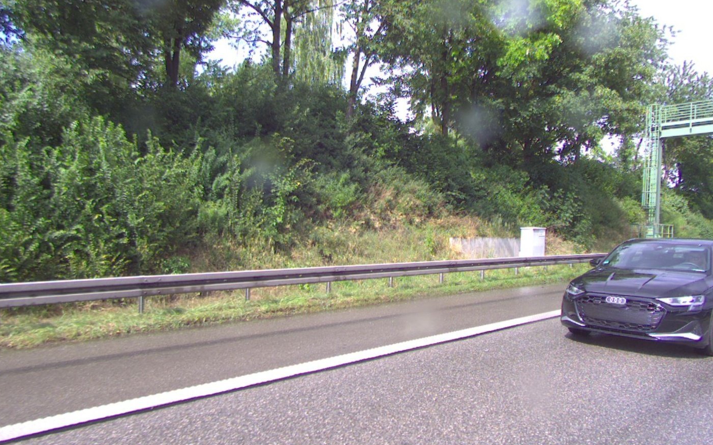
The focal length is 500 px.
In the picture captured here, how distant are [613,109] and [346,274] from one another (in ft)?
60.8

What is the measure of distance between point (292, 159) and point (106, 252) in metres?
8.33

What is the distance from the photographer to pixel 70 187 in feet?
31.4

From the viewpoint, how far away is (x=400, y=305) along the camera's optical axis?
11.0m

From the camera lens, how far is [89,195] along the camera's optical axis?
36.3 feet

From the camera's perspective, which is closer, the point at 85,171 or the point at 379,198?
the point at 85,171

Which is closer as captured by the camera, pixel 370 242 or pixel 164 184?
pixel 164 184

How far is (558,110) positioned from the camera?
2413cm

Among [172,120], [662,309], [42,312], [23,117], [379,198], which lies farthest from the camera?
[379,198]

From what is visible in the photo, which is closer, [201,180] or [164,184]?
[164,184]

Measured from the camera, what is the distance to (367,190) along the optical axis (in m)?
19.4

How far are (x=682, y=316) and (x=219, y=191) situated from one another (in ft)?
34.5

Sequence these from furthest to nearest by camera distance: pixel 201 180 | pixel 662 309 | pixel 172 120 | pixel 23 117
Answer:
pixel 172 120
pixel 201 180
pixel 23 117
pixel 662 309

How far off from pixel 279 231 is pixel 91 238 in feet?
17.9

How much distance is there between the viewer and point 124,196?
10.1 m

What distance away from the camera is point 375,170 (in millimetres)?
20236

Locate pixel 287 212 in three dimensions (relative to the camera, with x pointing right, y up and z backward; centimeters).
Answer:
(-203, 29, -1462)

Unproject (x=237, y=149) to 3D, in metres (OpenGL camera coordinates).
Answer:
(-3.40, 2.00, -14.12)

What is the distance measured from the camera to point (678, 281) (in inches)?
256

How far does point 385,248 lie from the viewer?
1668 cm

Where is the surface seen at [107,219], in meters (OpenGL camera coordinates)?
(-4.96, 0.05, -9.74)

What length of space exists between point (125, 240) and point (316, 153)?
10.0 meters

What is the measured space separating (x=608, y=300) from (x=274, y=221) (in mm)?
8727
